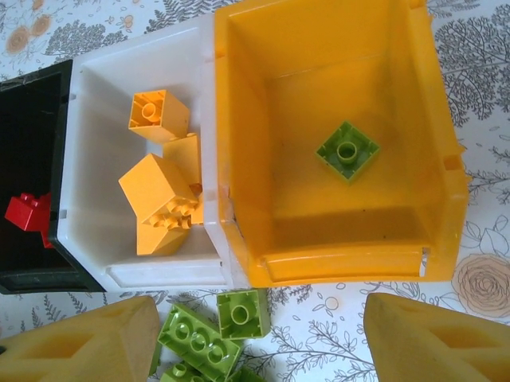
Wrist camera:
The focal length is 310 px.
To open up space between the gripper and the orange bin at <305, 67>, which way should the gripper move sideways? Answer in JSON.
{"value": "left"}

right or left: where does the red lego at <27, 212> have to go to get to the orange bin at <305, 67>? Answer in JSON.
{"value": "right"}

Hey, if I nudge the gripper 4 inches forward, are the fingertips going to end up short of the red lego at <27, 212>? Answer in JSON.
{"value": true}

